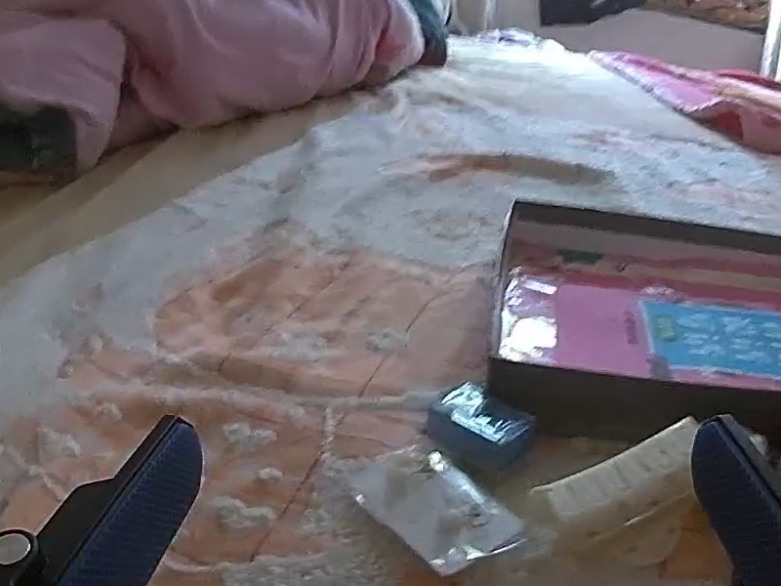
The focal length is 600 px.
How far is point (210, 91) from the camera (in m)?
0.683
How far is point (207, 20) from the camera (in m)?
0.652
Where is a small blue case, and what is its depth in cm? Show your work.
Position in the image: (480, 425)
Opposite edges: (432, 403), (521, 458)
Size in the image = √((521 - 432)² + (458 - 403)²) = 105 px
Actual size ≈ 4.5 cm
Distance from the camera = focal length · actual size / size in the image = 600 · 4.5 / 105 = 25.7 cm
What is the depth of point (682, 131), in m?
0.892
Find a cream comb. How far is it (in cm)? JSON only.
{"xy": [615, 485], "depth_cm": 19.9}
